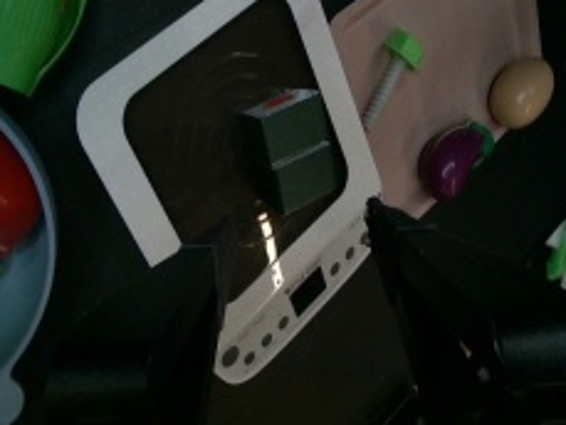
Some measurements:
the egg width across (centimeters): 5.3
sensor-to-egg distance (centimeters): 32.9
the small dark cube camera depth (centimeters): 21.6
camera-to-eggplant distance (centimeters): 30.5
